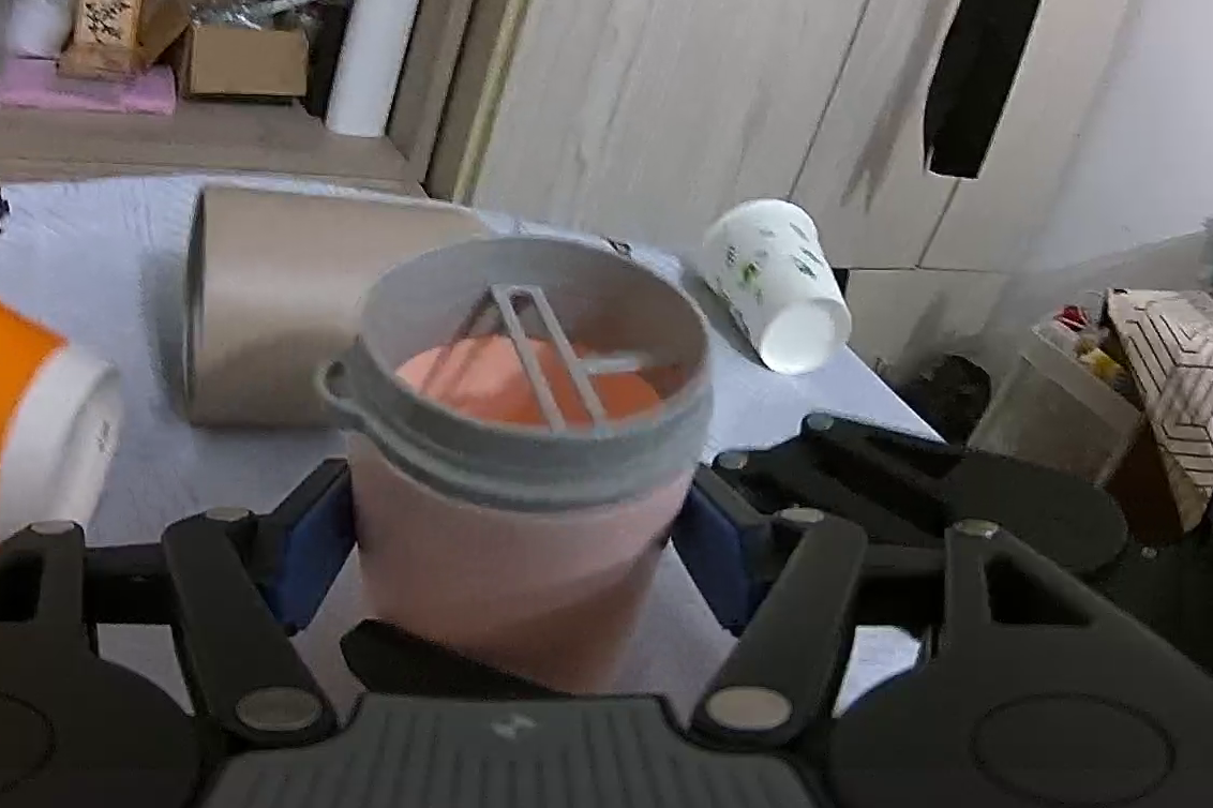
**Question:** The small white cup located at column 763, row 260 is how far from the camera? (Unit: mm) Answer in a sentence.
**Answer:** The estimated depth of the small white cup located at column 763, row 260 from the camera is 401 millimeters.

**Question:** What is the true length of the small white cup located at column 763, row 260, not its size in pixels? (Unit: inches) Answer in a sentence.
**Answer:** In real life, the small white cup located at column 763, row 260 is about 3.8 inches long.

